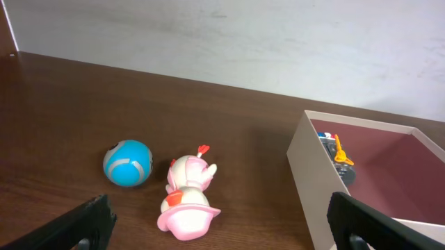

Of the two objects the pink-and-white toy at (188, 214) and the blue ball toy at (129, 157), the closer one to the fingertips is the pink-and-white toy.
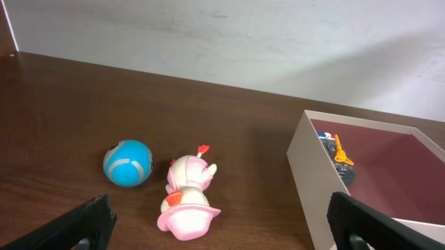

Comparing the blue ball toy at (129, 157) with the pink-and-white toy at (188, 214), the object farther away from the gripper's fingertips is the blue ball toy.
